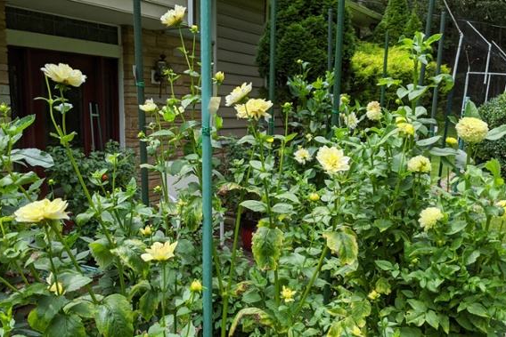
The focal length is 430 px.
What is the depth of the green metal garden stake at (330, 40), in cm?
240.6
